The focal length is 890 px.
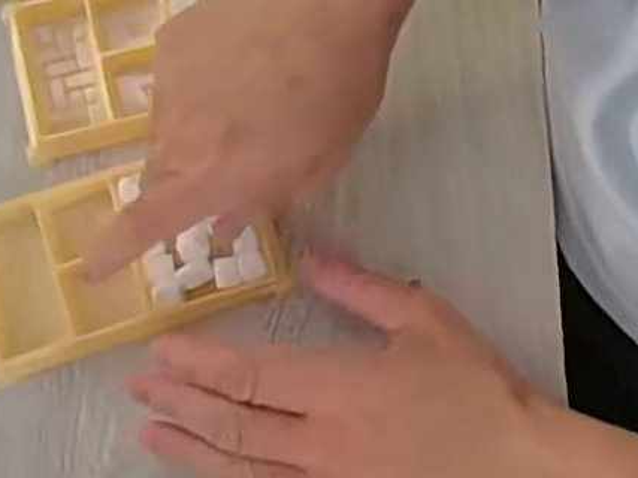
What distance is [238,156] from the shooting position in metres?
0.322

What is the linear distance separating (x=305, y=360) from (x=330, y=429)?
29 millimetres

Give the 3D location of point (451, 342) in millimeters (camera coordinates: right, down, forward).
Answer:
(51, 40, 345)

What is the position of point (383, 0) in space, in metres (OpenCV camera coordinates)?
(0.023, -0.087, 0.324)

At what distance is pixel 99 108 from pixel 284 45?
12.0 cm

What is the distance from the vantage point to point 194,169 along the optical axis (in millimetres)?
327

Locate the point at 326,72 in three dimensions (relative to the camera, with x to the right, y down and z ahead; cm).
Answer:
(0.3, -6.1, 32.4)

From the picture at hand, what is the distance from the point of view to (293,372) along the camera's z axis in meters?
0.335

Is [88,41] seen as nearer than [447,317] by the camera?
No

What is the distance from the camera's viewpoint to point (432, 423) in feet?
1.073

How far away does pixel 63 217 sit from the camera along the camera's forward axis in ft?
1.299

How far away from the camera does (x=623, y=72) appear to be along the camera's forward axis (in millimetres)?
345

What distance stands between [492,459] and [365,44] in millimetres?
160

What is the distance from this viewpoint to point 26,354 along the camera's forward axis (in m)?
0.384

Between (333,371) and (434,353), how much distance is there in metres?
0.040

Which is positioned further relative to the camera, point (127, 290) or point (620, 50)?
point (127, 290)

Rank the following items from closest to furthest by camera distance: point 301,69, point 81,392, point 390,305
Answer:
point 301,69 < point 390,305 < point 81,392

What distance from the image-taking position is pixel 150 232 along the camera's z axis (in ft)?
1.121

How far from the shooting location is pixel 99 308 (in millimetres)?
386

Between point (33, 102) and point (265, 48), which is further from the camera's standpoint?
point (33, 102)

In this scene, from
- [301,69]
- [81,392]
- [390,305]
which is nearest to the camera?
[301,69]

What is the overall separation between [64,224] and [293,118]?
0.131m

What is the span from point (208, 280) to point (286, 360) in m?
0.067
